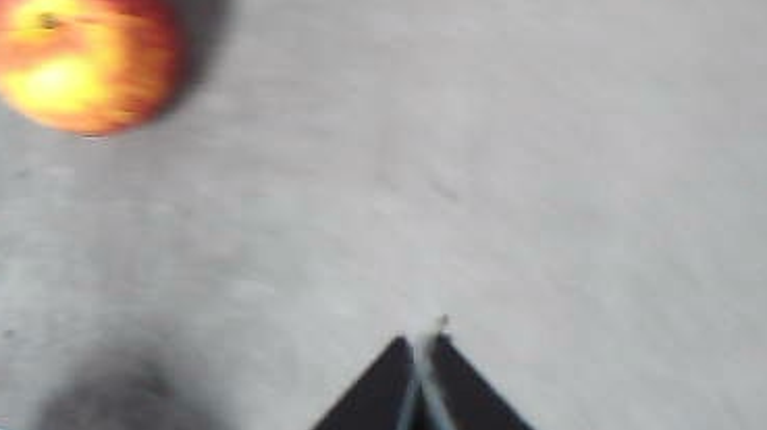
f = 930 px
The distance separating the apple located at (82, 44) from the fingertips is 26.6 centimetres.
